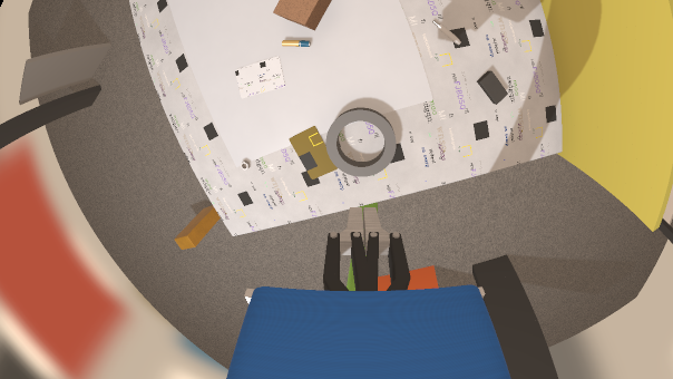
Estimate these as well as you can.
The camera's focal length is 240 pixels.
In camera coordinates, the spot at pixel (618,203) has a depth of 1.135 m.
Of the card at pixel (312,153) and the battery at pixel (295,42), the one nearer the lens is the battery.
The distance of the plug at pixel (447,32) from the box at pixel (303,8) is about 0.208 m.
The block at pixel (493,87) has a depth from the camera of 0.299 m.
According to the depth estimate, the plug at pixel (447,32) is 0.282 m from the camera.
